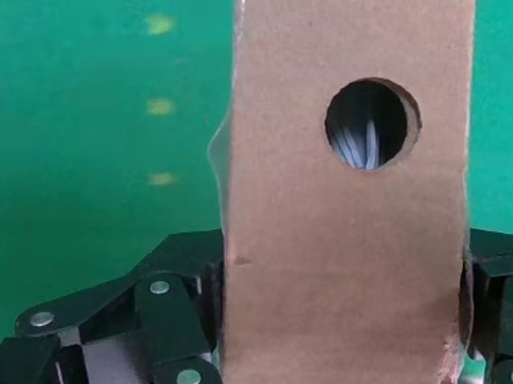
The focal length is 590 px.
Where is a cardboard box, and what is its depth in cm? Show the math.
Location: (359, 338)
Edges: (230, 161), (464, 172)
Size in pixels = sqrt((464 - 230)^2 + (172 - 161)^2) = 234 px
Actual size: about 4.9 cm
Distance = focal length * actual size / size in pixels = 590 * 4.9 / 234 = 12.4 cm
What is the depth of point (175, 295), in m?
0.114
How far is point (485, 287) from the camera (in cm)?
12.2
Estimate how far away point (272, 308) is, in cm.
12.5
